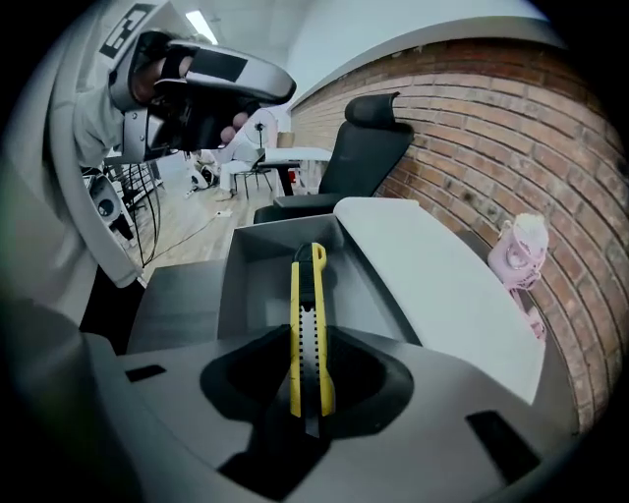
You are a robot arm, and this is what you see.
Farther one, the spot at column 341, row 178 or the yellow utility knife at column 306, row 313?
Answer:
The more distant is the spot at column 341, row 178.
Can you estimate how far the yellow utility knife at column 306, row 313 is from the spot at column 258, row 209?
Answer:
Estimated: 90.3 cm.
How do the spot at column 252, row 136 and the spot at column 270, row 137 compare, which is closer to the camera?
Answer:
The closer one is the spot at column 270, row 137.
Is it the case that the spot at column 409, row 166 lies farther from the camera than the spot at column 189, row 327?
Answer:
Yes
